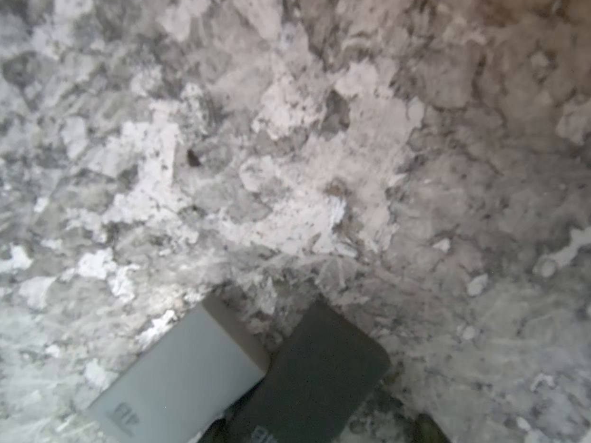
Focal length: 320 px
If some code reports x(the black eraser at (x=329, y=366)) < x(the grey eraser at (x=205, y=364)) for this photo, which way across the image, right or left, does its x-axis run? Left.
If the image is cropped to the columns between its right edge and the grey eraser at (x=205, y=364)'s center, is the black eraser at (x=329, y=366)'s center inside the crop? Yes.
